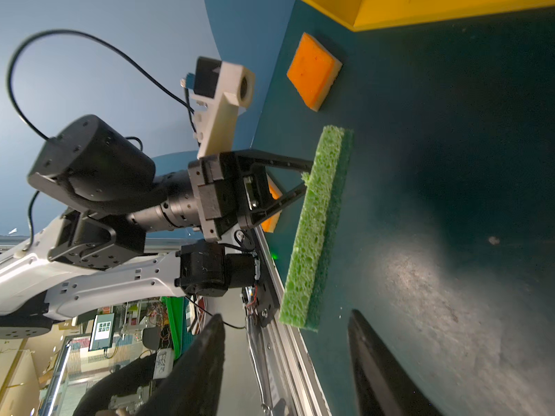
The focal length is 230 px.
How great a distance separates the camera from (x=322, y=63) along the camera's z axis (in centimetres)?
32.1

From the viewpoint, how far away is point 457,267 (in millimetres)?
183

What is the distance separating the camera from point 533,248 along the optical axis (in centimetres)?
14.7

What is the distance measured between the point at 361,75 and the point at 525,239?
0.731ft

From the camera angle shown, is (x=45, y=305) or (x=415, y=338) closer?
(x=415, y=338)

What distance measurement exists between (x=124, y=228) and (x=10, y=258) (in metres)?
0.151

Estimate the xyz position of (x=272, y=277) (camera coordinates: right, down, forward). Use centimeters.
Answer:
(-0.8, 11.8, 44.3)

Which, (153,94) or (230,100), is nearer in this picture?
(230,100)

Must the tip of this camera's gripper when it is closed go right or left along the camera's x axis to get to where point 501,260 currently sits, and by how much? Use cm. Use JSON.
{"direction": "right", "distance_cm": 15.3}

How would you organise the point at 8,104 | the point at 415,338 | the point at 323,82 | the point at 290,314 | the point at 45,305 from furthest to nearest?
the point at 8,104
the point at 45,305
the point at 323,82
the point at 415,338
the point at 290,314

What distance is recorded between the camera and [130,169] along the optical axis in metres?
0.187

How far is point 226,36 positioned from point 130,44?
19.6 cm

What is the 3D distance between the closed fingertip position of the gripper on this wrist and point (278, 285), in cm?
33.5

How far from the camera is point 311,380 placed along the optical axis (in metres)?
0.330

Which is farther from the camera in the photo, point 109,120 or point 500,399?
point 109,120

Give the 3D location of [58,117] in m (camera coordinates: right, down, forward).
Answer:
(-0.470, -0.183, 0.495)

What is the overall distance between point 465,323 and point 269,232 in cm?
31.1

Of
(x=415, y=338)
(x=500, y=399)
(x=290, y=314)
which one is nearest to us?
(x=290, y=314)

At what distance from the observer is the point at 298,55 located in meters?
0.379

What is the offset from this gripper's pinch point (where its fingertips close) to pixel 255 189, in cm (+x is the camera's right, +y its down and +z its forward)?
(-2.0, -5.9, 10.3)

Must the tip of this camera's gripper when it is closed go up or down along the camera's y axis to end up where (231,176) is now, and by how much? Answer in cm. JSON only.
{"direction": "up", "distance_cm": 6.7}

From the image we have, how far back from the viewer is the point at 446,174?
192mm

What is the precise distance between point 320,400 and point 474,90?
0.357 metres

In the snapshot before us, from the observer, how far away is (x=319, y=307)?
0.432 ft

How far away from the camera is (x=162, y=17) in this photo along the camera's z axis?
0.448 meters

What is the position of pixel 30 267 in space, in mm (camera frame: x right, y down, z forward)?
(-260, 57, 255)

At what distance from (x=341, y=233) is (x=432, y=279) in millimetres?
112
